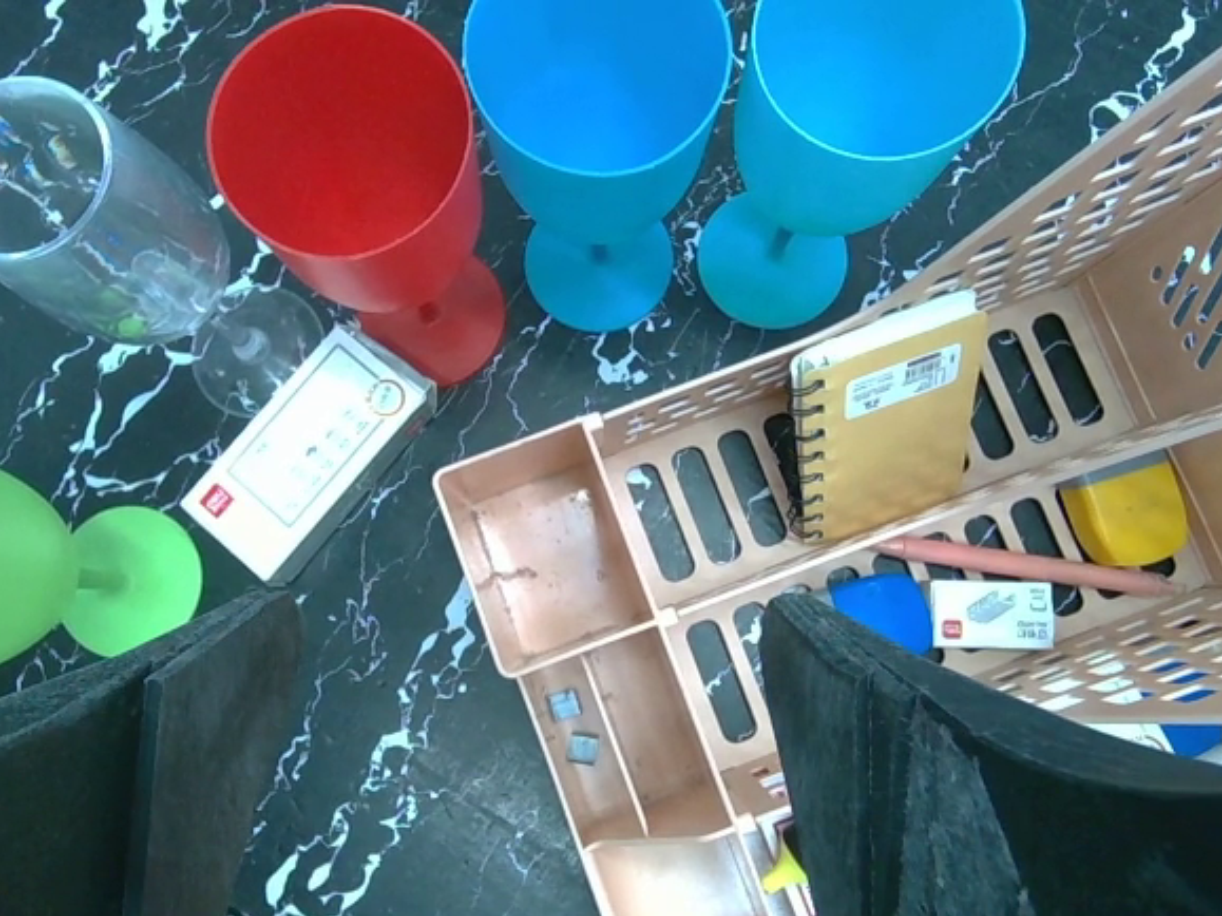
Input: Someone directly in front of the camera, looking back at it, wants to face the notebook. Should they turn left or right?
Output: Left.
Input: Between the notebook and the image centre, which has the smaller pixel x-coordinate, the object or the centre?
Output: The centre.
